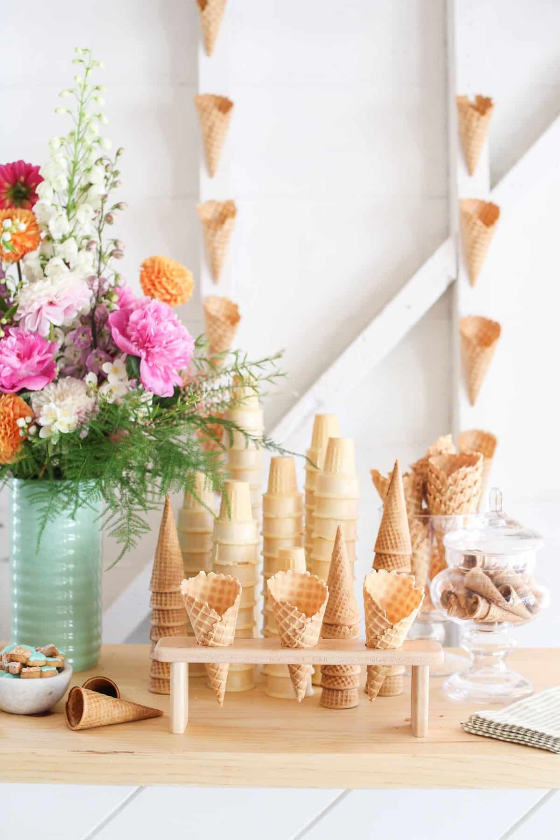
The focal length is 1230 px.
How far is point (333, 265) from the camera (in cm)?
202.1
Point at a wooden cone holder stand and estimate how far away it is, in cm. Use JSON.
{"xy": [310, 657], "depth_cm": 135.6}
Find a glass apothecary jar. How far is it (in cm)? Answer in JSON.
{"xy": [489, 600], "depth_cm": 145.9}
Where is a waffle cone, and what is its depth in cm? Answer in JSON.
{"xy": [297, 617], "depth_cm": 135.3}
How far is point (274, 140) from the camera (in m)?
2.012
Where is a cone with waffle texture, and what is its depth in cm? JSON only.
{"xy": [387, 616], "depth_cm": 141.8}
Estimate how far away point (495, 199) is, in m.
1.956
